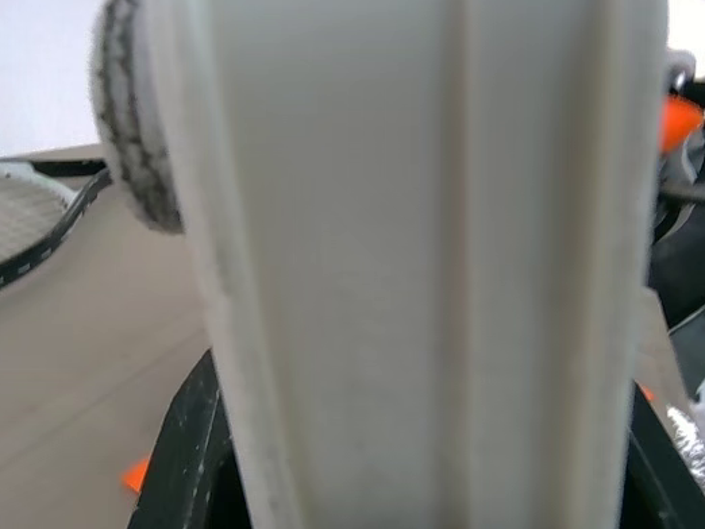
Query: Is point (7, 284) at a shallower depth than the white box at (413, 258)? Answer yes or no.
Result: no
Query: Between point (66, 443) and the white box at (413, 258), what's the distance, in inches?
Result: 12.2 inches
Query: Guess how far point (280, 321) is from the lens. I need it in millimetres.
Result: 61 millimetres
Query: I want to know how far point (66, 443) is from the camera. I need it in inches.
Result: 11.8 inches
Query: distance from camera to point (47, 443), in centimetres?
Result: 29.5 centimetres
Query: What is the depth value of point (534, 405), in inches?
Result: 2.5 inches
